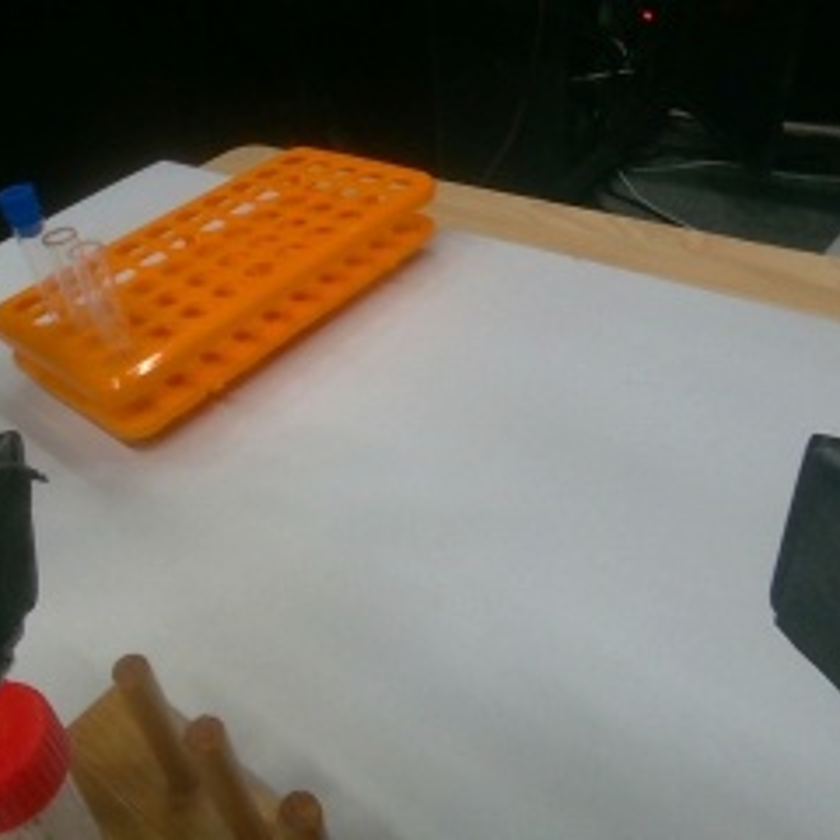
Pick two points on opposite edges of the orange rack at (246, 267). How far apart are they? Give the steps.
Real size ≈ 24.8 cm
Edges: (44, 387), (433, 179)
Size in the image = sqrt((433 - 44)^2 + (387 - 179)^2) = 441 px
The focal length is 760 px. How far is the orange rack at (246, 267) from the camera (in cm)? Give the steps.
Depth = focal length * real size / size in the image = 760 * 24.8 / 441 = 42.7 cm
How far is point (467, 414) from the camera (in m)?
0.355
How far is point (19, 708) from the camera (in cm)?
17.9
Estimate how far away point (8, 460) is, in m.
0.081
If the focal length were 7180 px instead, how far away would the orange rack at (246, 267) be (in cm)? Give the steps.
Depth = focal length * real size / size in the image = 7180 * 24.8 / 441 = 403.8 cm
